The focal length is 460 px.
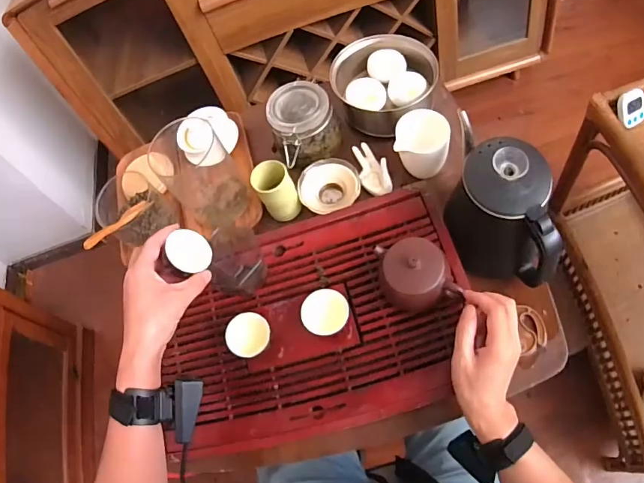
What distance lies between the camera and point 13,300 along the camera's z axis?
1042mm

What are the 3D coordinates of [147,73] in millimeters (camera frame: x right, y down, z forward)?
(-466, -447, 1115)

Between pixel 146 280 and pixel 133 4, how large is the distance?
1.048m

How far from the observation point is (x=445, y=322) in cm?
52.9

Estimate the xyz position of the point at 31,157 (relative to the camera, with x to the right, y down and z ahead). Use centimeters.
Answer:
(-80.8, -21.8, 108.6)

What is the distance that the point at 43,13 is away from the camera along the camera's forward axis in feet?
2.603

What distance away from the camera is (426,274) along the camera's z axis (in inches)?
19.36

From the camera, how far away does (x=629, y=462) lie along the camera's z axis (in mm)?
768

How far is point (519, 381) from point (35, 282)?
5.224 feet

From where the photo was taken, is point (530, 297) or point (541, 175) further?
point (530, 297)

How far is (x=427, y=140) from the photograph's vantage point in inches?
23.29

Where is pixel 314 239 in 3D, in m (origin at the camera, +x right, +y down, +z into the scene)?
(-0.010, -0.003, 0.606)

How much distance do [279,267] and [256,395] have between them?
16.9 centimetres

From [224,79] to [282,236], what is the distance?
0.685 m

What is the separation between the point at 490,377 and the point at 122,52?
1214 millimetres

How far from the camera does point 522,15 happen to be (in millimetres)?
1579

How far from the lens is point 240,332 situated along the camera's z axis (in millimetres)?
523

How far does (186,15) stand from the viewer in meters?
0.934

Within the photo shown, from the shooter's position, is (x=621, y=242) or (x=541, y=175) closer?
(x=541, y=175)

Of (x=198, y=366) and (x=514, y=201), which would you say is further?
(x=198, y=366)

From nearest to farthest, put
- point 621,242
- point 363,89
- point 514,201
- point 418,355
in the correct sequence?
point 514,201
point 418,355
point 363,89
point 621,242

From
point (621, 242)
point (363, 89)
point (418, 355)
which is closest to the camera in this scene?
point (418, 355)

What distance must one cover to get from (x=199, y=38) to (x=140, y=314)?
81.1 centimetres
